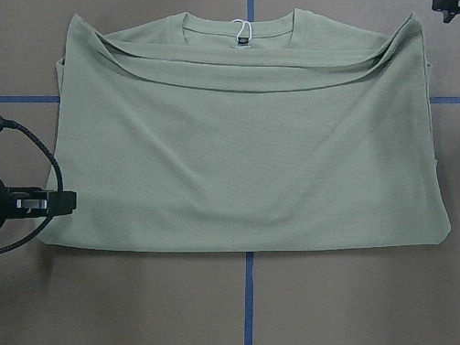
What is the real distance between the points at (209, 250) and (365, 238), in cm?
19.9
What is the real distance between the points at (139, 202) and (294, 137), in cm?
22.1
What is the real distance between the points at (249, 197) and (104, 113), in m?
0.23
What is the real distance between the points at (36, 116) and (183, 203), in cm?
25.0
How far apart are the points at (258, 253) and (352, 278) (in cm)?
12.4
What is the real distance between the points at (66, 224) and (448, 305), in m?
0.49
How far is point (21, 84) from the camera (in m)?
0.90
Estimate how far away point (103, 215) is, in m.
0.82
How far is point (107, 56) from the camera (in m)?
0.91
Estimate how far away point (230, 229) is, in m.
0.81
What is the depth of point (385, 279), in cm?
81.6
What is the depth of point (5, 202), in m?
0.67
